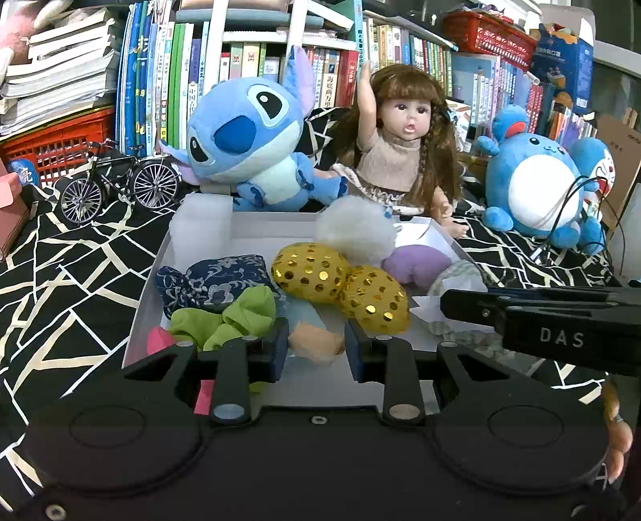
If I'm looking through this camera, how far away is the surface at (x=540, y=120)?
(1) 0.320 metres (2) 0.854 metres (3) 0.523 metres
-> (3) 0.523 metres
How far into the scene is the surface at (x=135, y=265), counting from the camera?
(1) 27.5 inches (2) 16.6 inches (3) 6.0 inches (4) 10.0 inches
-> (4) 10.0 inches
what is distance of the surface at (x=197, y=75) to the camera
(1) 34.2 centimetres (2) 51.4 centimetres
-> (1) 34.2 centimetres
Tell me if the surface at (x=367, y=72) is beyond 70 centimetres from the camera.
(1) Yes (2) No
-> (2) No
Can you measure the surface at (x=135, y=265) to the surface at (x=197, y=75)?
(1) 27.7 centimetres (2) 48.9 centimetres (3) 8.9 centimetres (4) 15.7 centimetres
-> (1) 27.7 centimetres
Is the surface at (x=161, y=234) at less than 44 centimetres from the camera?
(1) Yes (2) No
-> (1) Yes
